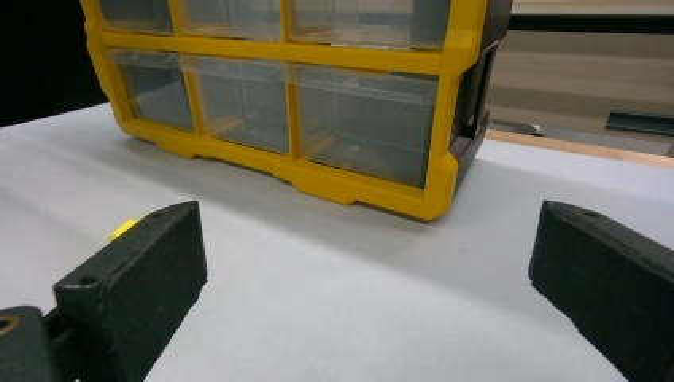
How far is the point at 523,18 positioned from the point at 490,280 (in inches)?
35.91

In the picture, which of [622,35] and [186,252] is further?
[622,35]

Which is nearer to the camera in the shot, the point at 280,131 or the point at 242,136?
the point at 280,131

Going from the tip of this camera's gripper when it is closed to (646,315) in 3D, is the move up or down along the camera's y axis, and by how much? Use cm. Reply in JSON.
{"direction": "down", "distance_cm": 1.7}

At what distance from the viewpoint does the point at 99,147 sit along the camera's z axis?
0.401 m

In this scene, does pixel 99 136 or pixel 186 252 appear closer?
pixel 186 252

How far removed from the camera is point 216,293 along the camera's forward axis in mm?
201

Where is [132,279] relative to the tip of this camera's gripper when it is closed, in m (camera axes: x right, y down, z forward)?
(-0.047, 0.010, -0.048)

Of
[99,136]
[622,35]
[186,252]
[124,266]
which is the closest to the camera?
[124,266]

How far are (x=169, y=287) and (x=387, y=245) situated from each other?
17.5 cm

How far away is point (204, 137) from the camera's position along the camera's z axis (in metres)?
0.351

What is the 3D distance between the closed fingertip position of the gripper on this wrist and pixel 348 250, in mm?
124

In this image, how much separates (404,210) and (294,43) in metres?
0.144

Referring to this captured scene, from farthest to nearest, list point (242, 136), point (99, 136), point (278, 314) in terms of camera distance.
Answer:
point (99, 136), point (242, 136), point (278, 314)

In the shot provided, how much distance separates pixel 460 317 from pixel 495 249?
0.068 m

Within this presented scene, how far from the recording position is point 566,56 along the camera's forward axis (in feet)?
3.588

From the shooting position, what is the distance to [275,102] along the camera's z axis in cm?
29.1

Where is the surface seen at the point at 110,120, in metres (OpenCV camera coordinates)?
(-0.319, -0.099, 0.484)

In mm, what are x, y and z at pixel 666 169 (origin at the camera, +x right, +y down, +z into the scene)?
(313, -20, 325)

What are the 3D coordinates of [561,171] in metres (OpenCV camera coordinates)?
(0.214, -0.019, 0.326)

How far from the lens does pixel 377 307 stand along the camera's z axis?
189 millimetres

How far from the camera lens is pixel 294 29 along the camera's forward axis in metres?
0.248

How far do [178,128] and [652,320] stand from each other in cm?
39.7

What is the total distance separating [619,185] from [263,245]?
0.308m

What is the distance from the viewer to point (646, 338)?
0.065m

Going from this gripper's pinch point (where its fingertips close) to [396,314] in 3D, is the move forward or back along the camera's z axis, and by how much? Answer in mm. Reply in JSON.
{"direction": "forward", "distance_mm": 73}

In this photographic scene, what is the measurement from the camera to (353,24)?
0.225 m
